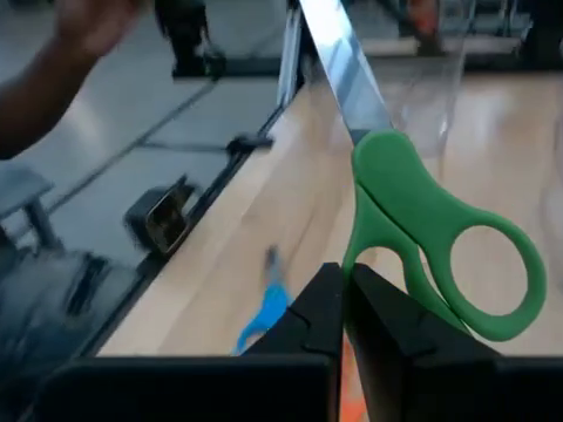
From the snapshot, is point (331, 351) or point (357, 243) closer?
point (331, 351)

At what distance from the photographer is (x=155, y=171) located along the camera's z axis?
221.7 centimetres

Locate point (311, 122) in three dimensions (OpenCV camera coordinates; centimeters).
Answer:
(4.3, -12.5, 53.4)

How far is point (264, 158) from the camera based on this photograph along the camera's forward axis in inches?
18.68

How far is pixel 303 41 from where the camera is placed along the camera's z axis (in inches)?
24.03

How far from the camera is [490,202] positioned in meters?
0.342

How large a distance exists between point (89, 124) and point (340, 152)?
2967 millimetres

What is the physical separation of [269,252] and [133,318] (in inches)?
4.86

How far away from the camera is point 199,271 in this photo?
34.1 centimetres

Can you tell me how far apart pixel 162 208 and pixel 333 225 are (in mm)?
158

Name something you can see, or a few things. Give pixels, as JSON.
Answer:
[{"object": "blades", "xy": [340, 59]}]

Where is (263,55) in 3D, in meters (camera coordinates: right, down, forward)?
(-0.034, -0.301, 0.737)

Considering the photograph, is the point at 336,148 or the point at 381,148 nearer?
the point at 381,148

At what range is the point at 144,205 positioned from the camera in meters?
0.345

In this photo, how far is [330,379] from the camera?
0.034 m

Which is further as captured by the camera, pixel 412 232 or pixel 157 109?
pixel 157 109

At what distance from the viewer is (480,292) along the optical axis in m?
0.271

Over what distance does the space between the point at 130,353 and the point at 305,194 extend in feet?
0.718
